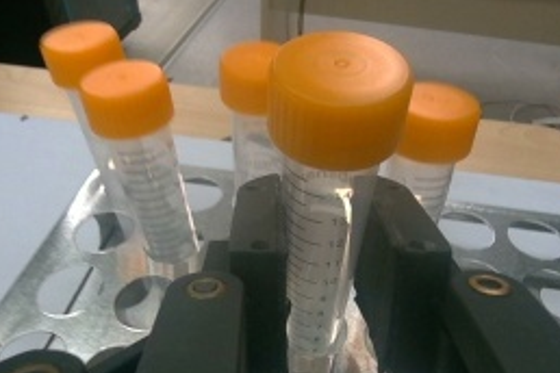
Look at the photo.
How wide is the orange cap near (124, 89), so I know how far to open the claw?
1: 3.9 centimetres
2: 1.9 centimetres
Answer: 2
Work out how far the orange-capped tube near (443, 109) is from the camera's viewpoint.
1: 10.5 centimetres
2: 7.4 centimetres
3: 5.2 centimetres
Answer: 1
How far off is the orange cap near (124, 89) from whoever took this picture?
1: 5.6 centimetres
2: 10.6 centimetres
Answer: 2
